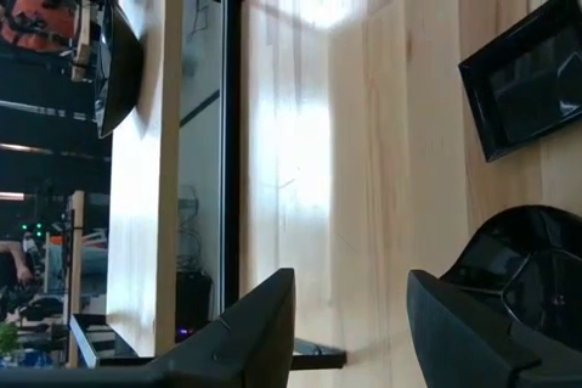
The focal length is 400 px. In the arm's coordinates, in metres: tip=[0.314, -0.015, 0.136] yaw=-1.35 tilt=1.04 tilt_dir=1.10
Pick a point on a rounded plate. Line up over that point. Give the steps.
Rounded plate: pixel (561, 290)
Where the gripper would land: (565, 300)
Gap right in the image ≈ 0.000 m
Gap up in the image ≈ 0.005 m
Image right, in the arm's axes = (cos(yaw), sin(yaw)) = (cos(-1.35), sin(-1.35)) = (0.219, -0.976)
Image up, in the arm's axes = (-sin(yaw), cos(yaw)) = (0.976, 0.219)
Move = gap right × image right + gap up × image up = 0.000 × (0.219, -0.976) + 0.005 × (0.976, 0.219) = (0.005, 0.001) m
Target = tip + move = (0.314, -0.015) + (0.005, 0.001) = (0.319, -0.014) m
Length of the move = √(0.005² + 0.001²) = 0.005 m
Lined up to begin with (within 0.02 m)? 0.005 < 0.02, so yes
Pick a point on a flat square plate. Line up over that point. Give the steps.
Flat square plate: pixel (530, 74)
Where the gripper would land: (565, 300)
Gap right in the image ≈ 0.005 m, after correcting for the viewing angle (in raw pixels, the point is left of the landing spot)
Gap up in the image ≈ 0.115 m
Image right, in the arm's axes = (cos(yaw), sin(yaw)) = (cos(-1.35), sin(-1.35)) = (0.219, -0.976)
Image up, in the arm's axes = (-sin(yaw), cos(yaw)) = (0.976, 0.219)
Move = gap right × image right + gap up × image up = 0.005 × (0.219, -0.976) + 0.115 × (0.976, 0.219) = (0.113, 0.020) m
Target = tip + move = (0.314, -0.015) + (0.113, 0.020) = (0.427, 0.005) m
Length of the move = √(0.113² + 0.020²) = 0.115 m
Lined up to begin with (within 0.02 m)? 0.115 ≥ 0.02, so no
